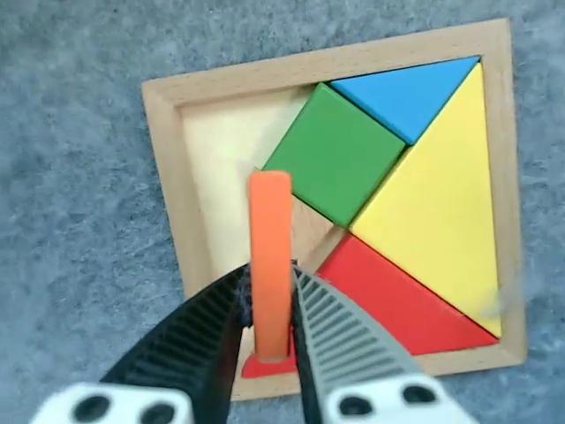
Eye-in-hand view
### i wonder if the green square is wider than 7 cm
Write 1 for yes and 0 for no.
0

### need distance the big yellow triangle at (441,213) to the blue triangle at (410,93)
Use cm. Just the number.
4.2

